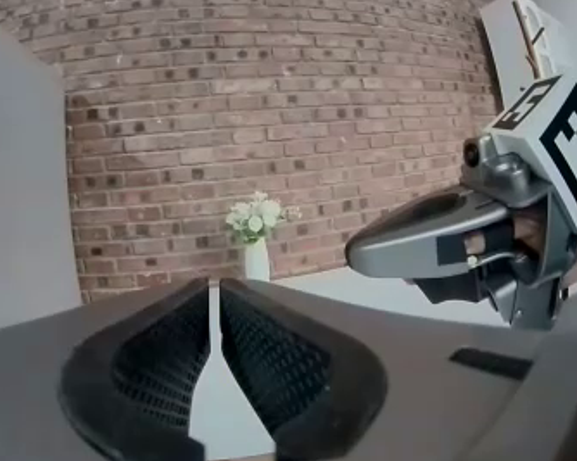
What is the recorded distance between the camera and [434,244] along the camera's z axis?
160mm

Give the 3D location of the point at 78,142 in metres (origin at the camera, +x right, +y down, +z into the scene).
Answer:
(-0.692, -0.262, 0.651)

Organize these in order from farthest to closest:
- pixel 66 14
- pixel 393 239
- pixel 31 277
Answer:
pixel 66 14 → pixel 31 277 → pixel 393 239

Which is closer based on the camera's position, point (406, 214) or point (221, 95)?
point (406, 214)

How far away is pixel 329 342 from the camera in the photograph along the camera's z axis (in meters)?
0.073

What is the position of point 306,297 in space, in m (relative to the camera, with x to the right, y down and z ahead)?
(0.007, 0.025, 0.101)

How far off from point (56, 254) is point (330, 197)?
3.086 ft

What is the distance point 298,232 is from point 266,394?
911 millimetres

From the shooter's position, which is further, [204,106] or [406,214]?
[204,106]

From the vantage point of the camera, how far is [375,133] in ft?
3.428

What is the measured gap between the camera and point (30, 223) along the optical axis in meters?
0.431

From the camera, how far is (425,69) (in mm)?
1100

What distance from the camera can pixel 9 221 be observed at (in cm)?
35.3

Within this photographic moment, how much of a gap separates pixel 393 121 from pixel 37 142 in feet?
4.209

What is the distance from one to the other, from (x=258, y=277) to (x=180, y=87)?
69.7 cm

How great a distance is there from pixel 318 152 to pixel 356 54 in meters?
0.468

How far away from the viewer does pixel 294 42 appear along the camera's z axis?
84.1 cm

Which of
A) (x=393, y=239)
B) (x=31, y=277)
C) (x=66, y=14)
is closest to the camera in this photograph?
(x=393, y=239)

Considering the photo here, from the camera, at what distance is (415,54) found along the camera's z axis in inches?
41.84

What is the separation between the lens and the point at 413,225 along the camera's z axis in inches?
6.96

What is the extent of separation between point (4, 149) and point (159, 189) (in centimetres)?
50.0

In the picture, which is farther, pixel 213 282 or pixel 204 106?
pixel 213 282

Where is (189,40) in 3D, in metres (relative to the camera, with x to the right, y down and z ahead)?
(-0.323, -0.657, 0.700)
